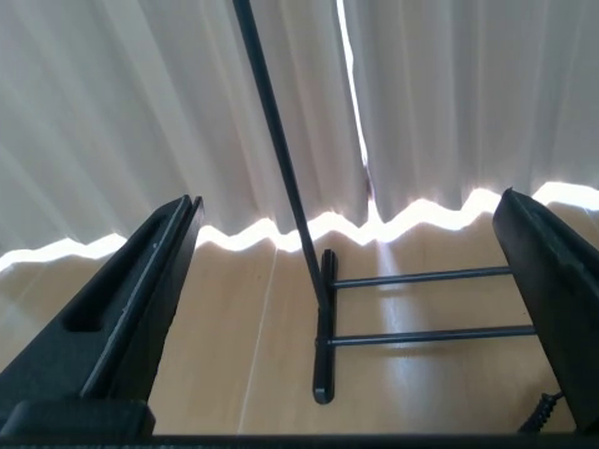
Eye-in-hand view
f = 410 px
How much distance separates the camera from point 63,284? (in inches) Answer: 48.7
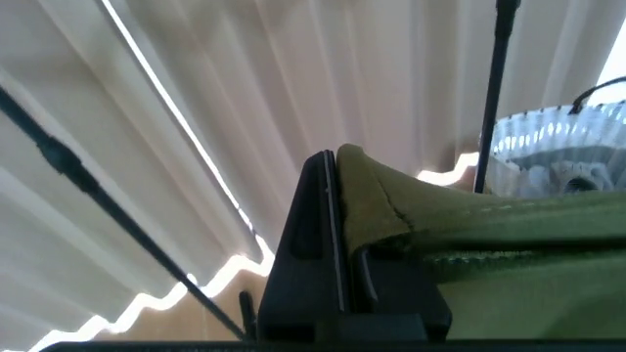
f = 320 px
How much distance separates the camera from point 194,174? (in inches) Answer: 33.6
